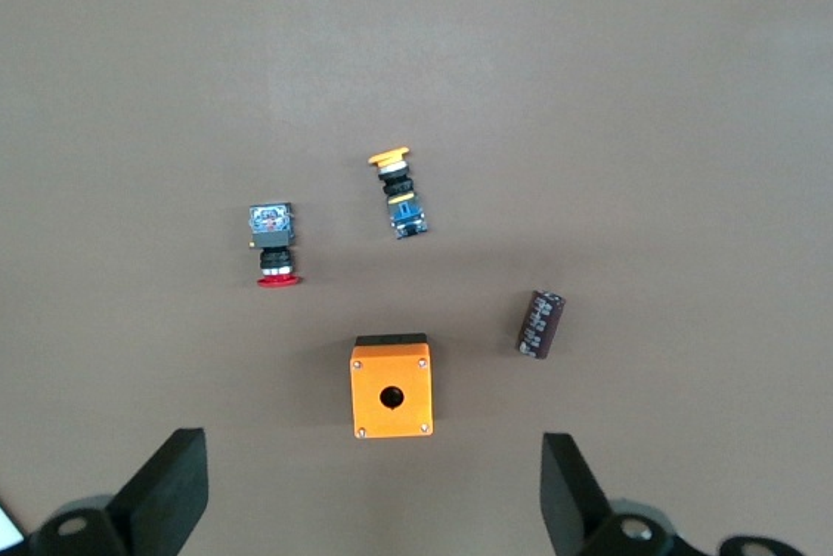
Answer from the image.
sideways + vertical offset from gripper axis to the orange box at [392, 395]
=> left: 0.9 centimeters, down: 12.5 centimeters
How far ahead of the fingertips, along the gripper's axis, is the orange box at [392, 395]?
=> 35.0 centimeters
